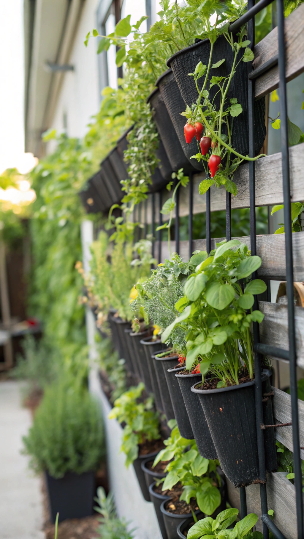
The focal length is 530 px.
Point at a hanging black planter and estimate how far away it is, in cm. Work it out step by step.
Location: (234, 90)
Edge pixels: (189, 47), (263, 141)
Span in the image = sqrt((263 - 189)**2 + (141 - 47)**2) = 120 px
Actual span ~ 21.3 cm
Distance = focal length * actual span / span in the image = 530 * 21.3 / 120 = 94.1 cm
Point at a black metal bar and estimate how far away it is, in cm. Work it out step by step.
Location: (252, 249)
Edge pixels: (248, 0), (263, 535)
Span in the image = sqrt((263 - 248)**2 + (535 - 0)**2) = 535 px
Actual span ~ 94.0 cm
Distance = focal length * actual span / span in the image = 530 * 94.0 / 535 = 93.1 cm
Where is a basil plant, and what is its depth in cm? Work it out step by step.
Location: (220, 312)
Edge pixels: (217, 386), (228, 241)
Span in the image = sqrt((228 - 217)**2 + (386 - 241)**2) = 145 px
Actual span ~ 24.4 cm
Distance = focal length * actual span / span in the image = 530 * 24.4 / 145 = 89.2 cm
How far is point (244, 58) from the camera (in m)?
0.899
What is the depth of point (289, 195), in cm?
81.3
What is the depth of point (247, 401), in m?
0.897
